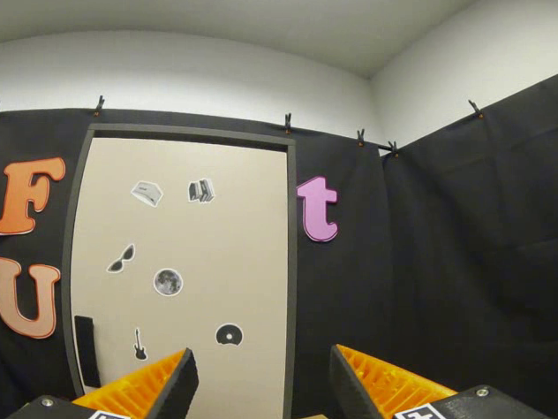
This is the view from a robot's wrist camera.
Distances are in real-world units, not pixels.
Question: How far apart, point to point, are the spot at pixel (x=361, y=208) and the spot at pixel (x=264, y=280)?
Answer: About 93.7 cm

Question: the depth at the spot at pixel (x=422, y=171)?
Answer: About 126.1 cm

Question: Okay, the spot at pixel (x=384, y=194) versus the cabinet door located at (x=186, y=295): which one's closer to the camera?
Answer: The cabinet door located at (x=186, y=295)

Question: Does the spot at pixel (x=361, y=208) appear closer to the camera than the spot at pixel (x=264, y=280) in this picture? True or false?
Answer: False

Question: What is the distance between the camera and the spot at pixel (x=131, y=364)?
Answer: About 33.7 cm

Question: Estimate the camera's range to the spot at pixel (x=387, y=209).
Answer: About 136.2 cm

Question: Depth reading at the spot at pixel (x=172, y=255)?
Answer: About 41.6 cm

Question: If you measured straight from the spot at pixel (x=387, y=209) to the cabinet door located at (x=186, y=295) with a ruler, what would you get?
Answer: About 119.1 cm

